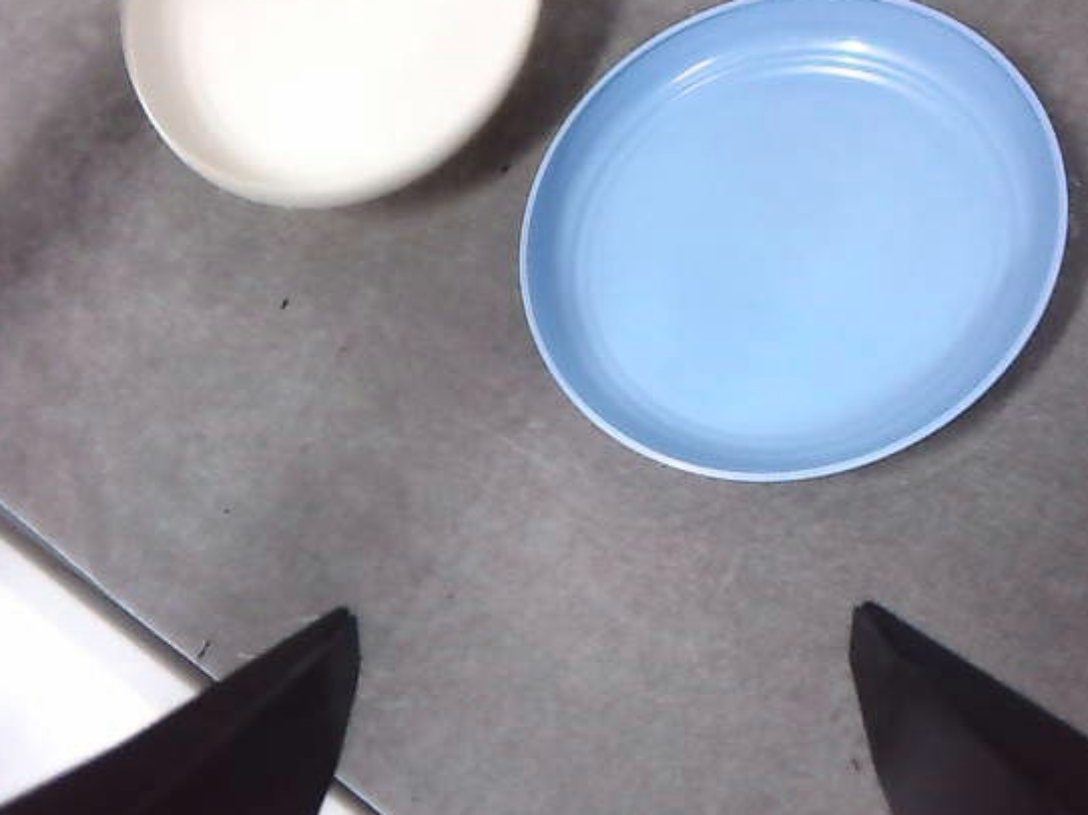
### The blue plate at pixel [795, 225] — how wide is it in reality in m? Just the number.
0.20

